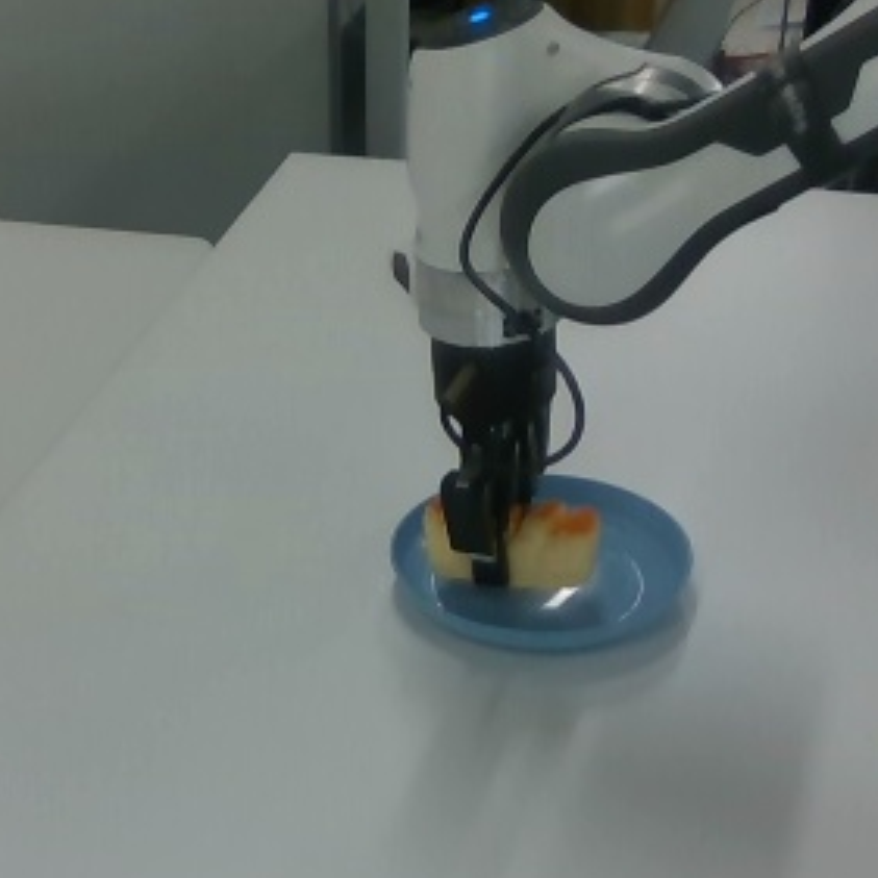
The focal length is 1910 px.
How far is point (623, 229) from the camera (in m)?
0.944
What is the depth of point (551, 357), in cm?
113.8
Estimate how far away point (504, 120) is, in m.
1.028
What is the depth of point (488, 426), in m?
1.145
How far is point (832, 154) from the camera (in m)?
0.906
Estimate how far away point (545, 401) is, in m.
1.146
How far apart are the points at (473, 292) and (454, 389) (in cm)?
7.2
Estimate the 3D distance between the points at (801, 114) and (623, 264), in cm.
10.7
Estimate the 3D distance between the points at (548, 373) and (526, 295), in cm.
6.6
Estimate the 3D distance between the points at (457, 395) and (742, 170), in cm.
25.8
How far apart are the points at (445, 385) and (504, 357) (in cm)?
4.5
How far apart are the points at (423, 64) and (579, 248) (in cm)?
15.8
